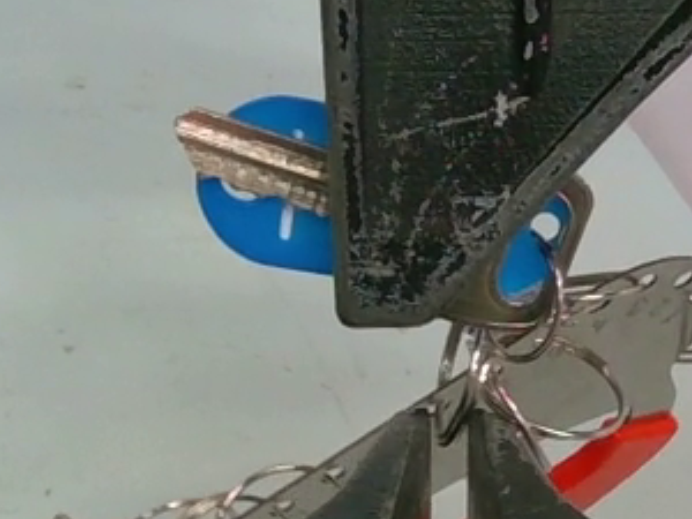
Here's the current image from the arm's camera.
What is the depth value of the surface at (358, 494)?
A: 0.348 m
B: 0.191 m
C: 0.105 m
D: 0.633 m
C: 0.105 m
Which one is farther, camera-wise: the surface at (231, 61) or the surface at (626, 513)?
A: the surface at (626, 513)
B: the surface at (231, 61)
B: the surface at (231, 61)
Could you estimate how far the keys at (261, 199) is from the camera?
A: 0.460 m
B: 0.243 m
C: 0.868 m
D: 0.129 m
D: 0.129 m
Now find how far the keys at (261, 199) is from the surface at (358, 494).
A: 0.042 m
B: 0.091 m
A: 0.042 m
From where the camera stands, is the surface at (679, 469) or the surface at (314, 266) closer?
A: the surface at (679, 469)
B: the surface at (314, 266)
B: the surface at (314, 266)
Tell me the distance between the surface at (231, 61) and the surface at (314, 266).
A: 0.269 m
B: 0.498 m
B: 0.498 m
